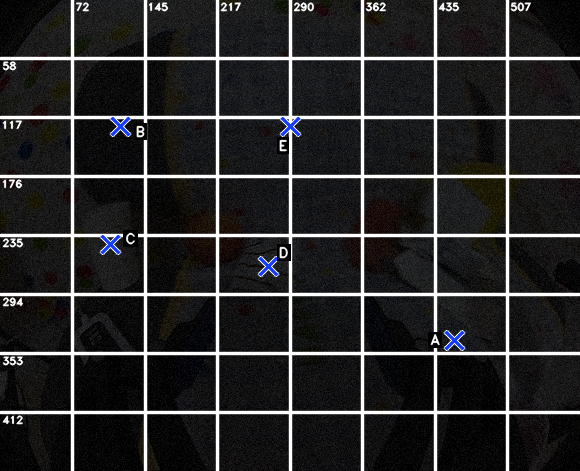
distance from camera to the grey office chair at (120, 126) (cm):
20.2
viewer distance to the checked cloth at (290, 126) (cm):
24.8
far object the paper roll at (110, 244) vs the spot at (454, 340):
paper roll at (110, 244)
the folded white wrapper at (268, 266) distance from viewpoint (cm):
26.6
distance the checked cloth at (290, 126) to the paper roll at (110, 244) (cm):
26.7
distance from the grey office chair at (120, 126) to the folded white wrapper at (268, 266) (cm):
27.8
